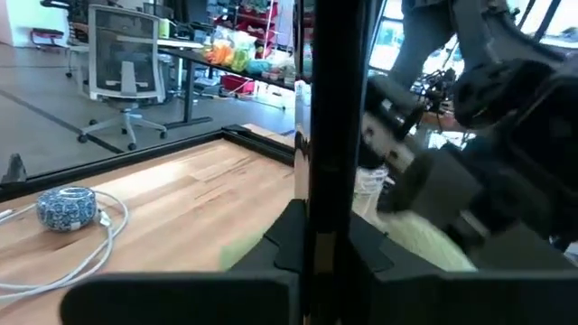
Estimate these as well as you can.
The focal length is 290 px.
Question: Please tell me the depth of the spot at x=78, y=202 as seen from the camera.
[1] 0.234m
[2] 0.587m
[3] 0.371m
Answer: 3

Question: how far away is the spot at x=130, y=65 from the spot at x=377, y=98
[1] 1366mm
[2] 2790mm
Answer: 2

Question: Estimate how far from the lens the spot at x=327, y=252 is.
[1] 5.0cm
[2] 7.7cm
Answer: 2

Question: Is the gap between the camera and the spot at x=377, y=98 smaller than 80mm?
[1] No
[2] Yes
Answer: 1

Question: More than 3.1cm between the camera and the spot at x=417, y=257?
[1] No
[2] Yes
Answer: 2

